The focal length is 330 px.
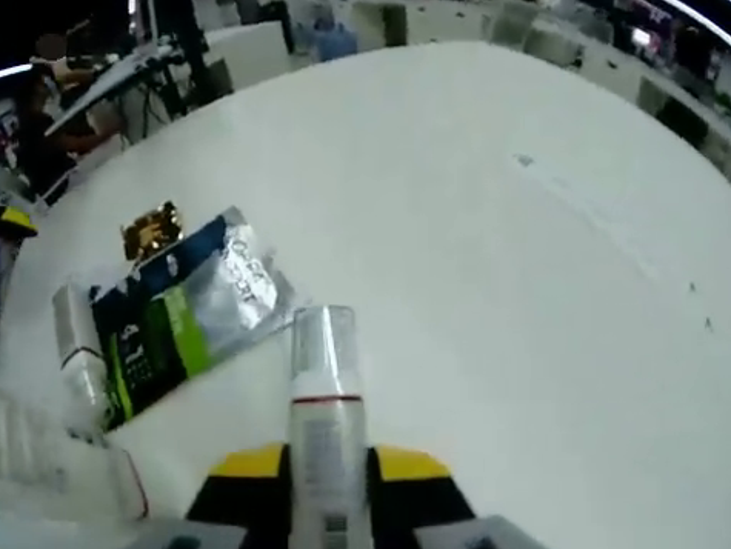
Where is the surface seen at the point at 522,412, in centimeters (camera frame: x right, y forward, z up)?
(8.0, 13.7, -6.6)

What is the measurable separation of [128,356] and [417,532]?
20.3 centimetres

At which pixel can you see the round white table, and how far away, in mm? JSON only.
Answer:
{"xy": [537, 289], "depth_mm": 181}

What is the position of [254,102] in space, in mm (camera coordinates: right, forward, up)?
(-164, 431, 273)

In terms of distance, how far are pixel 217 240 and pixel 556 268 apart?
24.1 centimetres

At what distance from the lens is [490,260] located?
198 millimetres

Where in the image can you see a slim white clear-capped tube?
[327, 451]

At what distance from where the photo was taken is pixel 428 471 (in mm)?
86

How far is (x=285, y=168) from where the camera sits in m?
0.285

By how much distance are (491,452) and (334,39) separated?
142.15 inches

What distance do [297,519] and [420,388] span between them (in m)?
0.088

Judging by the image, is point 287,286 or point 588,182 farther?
point 588,182

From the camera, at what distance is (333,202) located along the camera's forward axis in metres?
0.245

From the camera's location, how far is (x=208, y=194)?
0.904 ft

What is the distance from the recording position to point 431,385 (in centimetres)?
15.1

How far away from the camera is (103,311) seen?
0.192 m

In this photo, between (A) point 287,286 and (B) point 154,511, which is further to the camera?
(A) point 287,286

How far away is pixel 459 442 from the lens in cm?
13.2

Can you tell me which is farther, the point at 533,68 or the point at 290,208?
the point at 533,68
